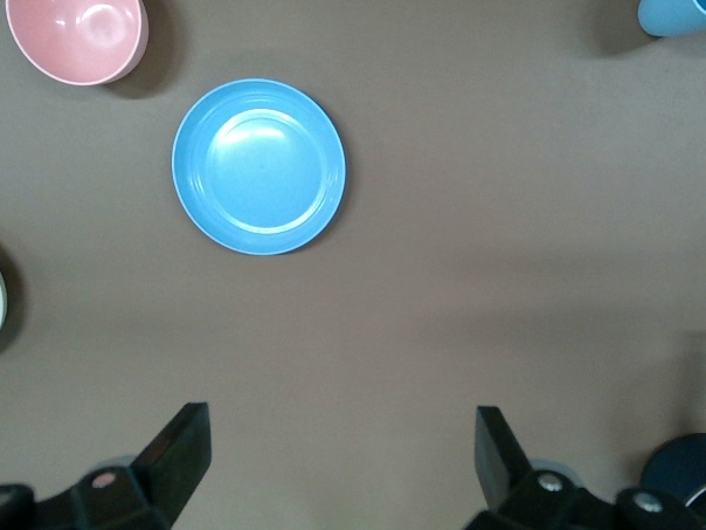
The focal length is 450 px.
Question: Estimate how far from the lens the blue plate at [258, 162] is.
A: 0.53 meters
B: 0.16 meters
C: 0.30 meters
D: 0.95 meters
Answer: A

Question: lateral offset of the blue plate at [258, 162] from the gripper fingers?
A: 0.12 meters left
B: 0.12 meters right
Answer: A

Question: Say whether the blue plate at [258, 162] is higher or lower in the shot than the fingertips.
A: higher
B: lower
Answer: A

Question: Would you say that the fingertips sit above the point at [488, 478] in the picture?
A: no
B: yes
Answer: B

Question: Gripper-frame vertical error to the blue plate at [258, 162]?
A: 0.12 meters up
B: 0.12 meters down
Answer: A

